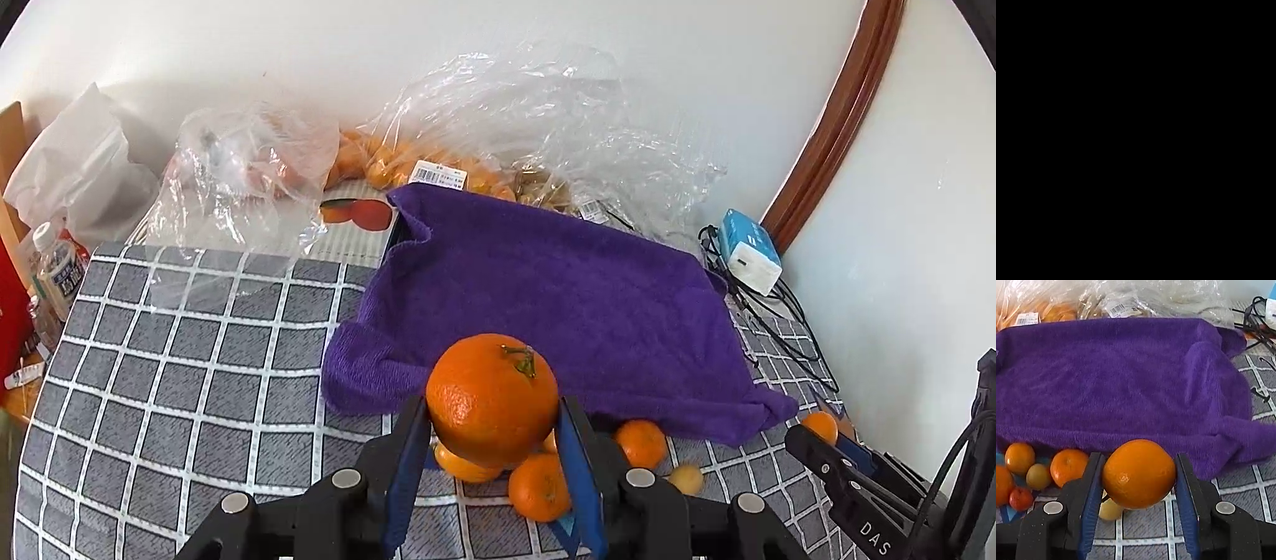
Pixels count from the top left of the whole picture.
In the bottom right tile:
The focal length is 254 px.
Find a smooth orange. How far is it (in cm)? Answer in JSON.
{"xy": [1139, 472], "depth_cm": 9.8}
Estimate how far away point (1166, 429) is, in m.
0.252
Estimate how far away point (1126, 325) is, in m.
0.358
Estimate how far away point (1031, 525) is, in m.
0.066
